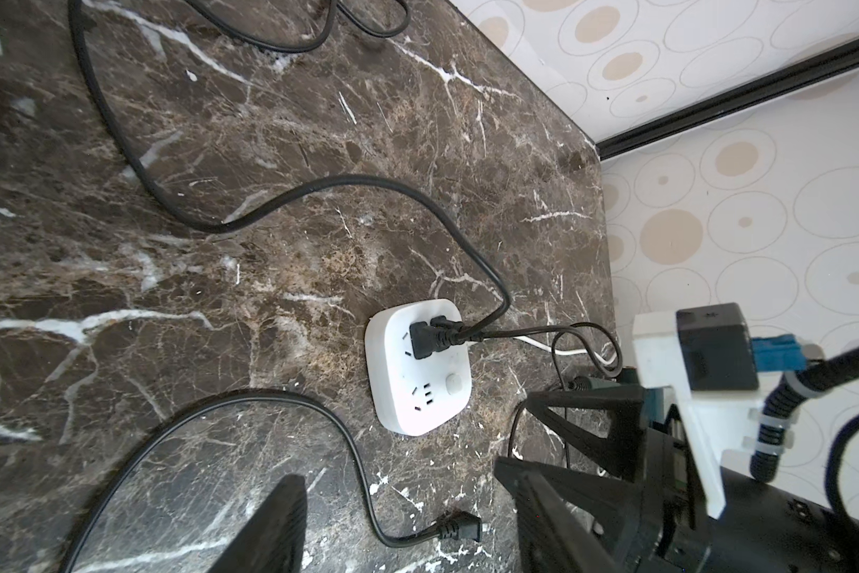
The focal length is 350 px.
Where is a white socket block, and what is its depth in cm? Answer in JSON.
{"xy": [419, 389], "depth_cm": 28.6}
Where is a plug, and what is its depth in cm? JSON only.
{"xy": [461, 527], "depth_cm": 32.0}
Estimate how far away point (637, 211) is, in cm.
75.8
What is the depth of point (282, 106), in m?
0.262
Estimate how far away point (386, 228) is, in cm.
31.9
